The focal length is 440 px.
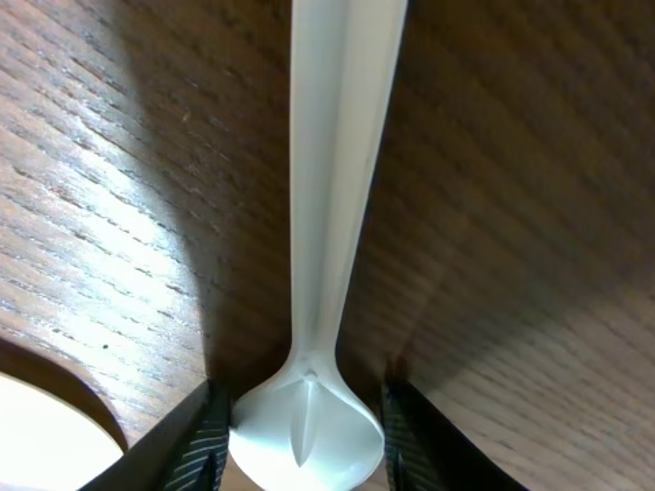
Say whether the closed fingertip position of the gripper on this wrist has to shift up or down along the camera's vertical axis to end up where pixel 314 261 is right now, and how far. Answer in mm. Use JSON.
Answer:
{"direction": "up", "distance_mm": 31}

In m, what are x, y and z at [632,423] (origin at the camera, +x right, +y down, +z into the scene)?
(0.070, 0.041, 0.106)

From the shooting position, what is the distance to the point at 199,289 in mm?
78

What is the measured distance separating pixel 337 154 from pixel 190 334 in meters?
0.048

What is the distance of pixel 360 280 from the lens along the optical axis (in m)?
0.077

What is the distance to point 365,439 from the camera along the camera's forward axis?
0.327ft

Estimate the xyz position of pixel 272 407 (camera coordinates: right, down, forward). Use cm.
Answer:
(-1.2, 3.4, 9.2)

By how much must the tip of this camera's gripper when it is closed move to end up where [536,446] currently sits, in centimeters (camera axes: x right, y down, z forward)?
(5.9, 1.6, 1.7)

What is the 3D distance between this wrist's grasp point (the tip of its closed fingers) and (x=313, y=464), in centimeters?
2.0

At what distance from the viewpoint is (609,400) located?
0.100 metres

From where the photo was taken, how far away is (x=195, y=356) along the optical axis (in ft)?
0.292

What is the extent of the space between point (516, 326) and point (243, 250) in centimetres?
5.3

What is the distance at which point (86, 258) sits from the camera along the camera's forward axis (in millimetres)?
73

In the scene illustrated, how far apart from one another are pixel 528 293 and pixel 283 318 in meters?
0.044

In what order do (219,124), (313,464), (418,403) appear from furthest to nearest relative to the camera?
(313,464), (418,403), (219,124)

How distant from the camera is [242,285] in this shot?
77 millimetres

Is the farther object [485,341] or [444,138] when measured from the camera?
[485,341]

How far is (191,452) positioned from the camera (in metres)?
0.069

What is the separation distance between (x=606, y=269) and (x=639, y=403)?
1.76 inches

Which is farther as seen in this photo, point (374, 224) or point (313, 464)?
point (313, 464)

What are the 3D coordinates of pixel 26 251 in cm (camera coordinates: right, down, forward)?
(-5.1, 0.1, 7.2)

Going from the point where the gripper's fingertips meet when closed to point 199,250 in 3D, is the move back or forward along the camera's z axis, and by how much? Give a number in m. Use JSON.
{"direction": "back", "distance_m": 0.023}

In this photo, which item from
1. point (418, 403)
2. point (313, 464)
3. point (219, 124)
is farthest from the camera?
point (313, 464)

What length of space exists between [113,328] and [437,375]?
0.217 feet

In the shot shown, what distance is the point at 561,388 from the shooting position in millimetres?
97

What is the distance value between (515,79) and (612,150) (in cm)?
1.9

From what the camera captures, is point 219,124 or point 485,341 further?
point 485,341
